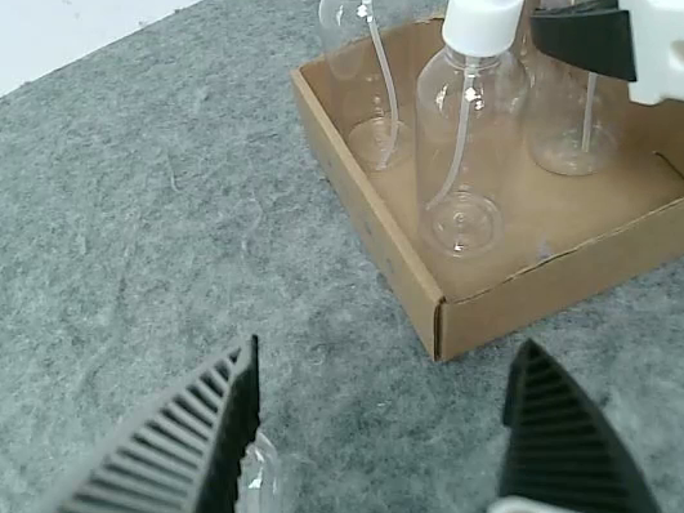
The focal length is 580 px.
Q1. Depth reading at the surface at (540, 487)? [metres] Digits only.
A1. 0.083

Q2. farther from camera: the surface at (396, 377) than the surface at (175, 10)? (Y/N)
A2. N

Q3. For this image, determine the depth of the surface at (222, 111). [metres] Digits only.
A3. 0.363

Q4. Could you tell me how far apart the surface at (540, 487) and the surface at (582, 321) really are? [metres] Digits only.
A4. 0.186

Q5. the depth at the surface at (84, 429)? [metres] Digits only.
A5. 0.262

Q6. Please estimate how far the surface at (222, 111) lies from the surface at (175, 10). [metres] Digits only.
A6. 0.151

